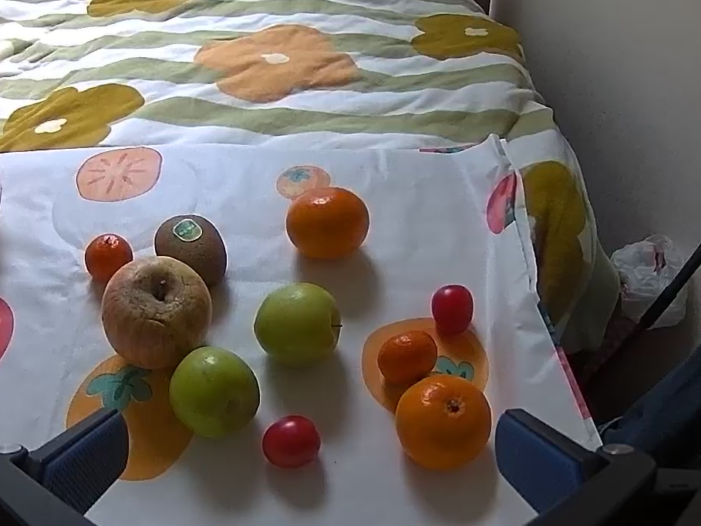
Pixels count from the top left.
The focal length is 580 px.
[request] Because of the kiwi, which side of the frame is the safe lane, right or left?
[reply] right
[request] Turn this picture upside down. Is the cherry tomato at <291, 441> then on the left or right of the small mandarin at <407, 355>?
[reply] right
[request] Suppose the image is a map with north at the bottom. Is the wrinkled brown apple at <156, 311> north of the cherry tomato at <291, 441>?
[reply] no
[request] If the small mandarin at <407, 355> is to end up where the green apple at <215, 391> is now, must it go left or right in the camera view?
[reply] left
